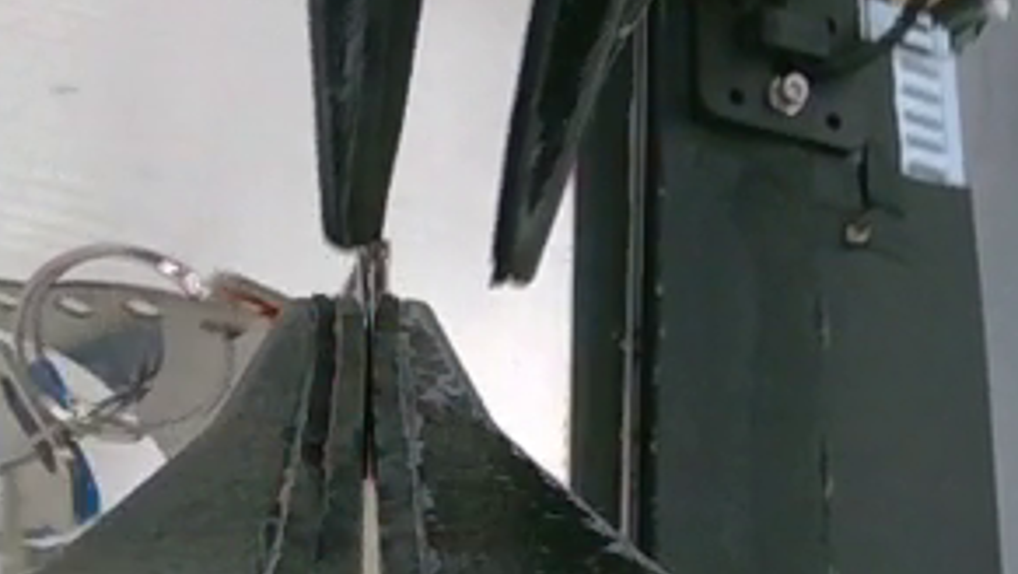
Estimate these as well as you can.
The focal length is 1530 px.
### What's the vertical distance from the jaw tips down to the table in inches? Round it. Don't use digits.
Eleven inches.

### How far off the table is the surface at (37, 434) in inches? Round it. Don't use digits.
Zero inches.

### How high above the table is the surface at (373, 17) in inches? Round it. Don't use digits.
Eleven inches.

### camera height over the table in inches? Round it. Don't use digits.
Seventeen inches.

